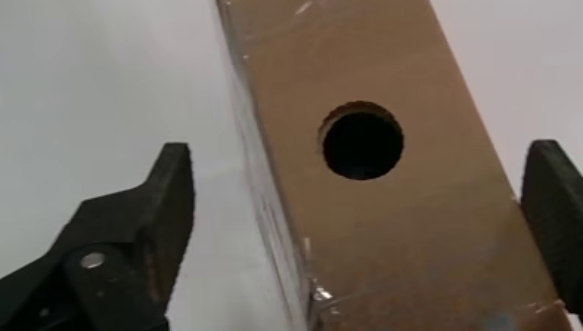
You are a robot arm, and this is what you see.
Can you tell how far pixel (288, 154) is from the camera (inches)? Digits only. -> 5.6
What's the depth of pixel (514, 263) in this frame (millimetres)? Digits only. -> 132
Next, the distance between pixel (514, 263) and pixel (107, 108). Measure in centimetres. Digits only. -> 33.2
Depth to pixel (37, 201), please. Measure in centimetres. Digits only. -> 39.8
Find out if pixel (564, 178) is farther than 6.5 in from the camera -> no
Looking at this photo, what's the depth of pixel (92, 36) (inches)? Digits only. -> 17.0
